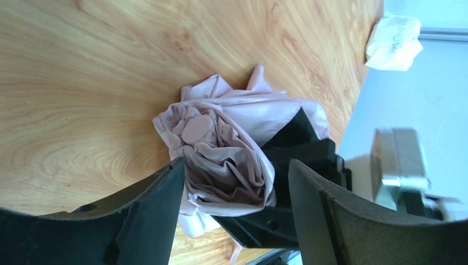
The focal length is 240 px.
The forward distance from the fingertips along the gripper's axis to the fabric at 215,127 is 0.03 m.
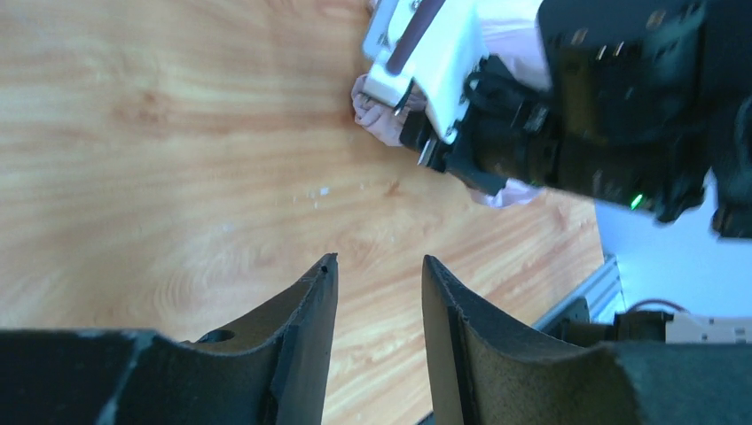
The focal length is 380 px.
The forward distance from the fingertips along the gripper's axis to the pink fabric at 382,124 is 0.16 m.
